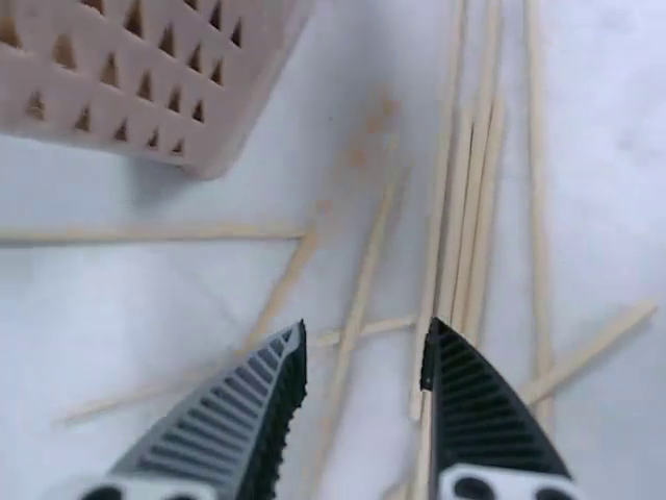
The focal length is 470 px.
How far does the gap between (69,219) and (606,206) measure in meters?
0.245

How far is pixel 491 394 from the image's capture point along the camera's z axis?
9.9 centimetres

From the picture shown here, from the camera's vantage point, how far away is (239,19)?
0.529 feet

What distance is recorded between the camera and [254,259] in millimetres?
214

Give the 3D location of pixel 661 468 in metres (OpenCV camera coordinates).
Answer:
(0.121, 0.081, 0.173)

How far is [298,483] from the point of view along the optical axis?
211mm

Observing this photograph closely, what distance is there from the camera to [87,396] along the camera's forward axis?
0.788ft

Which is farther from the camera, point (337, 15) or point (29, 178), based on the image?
point (29, 178)

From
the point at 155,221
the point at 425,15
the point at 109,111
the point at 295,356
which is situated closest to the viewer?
the point at 295,356

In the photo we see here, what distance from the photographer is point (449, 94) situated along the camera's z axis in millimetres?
190

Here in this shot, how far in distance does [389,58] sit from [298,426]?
16.4cm

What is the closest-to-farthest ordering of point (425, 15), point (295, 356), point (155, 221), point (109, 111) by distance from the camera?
point (295, 356)
point (109, 111)
point (425, 15)
point (155, 221)

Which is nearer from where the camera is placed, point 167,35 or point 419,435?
point 167,35

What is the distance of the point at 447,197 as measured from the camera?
19.0cm

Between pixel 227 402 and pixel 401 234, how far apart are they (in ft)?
0.382

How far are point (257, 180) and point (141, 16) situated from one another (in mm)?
93

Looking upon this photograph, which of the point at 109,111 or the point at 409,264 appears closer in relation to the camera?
the point at 109,111

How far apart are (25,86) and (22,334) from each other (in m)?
0.187

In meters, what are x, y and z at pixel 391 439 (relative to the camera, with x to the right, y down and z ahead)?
(0.024, 0.080, 0.199)

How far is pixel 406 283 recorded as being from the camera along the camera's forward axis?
0.196 meters

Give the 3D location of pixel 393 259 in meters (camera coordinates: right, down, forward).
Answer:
(0.025, 0.004, 0.197)

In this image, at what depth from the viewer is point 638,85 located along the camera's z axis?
172 millimetres

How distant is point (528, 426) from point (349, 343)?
4.62 inches
